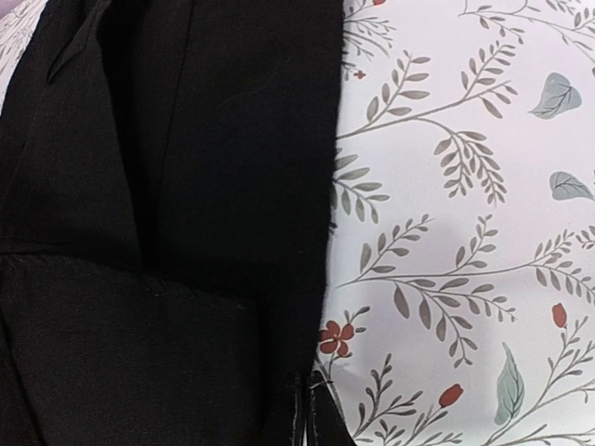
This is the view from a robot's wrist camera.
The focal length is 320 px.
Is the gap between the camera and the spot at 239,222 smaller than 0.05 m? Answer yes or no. No
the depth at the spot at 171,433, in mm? The depth is 97 mm.
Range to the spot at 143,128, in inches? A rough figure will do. The depth is 5 in.
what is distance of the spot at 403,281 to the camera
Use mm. The spot at 403,281 sits about 100 mm away.
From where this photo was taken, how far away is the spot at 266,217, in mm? It's about 107 mm away.
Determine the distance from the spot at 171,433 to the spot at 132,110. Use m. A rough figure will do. Straight line: 0.14 m.
